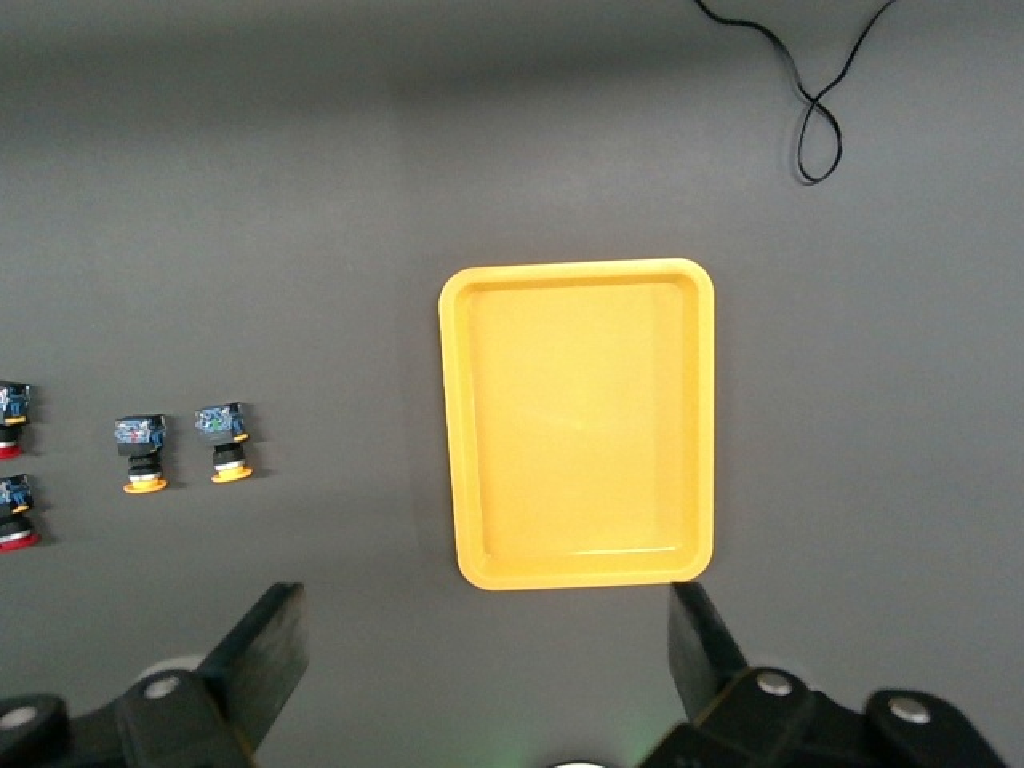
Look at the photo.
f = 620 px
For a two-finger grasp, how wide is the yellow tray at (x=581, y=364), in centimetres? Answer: 26.6
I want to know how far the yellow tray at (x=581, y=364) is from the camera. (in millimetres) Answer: 637
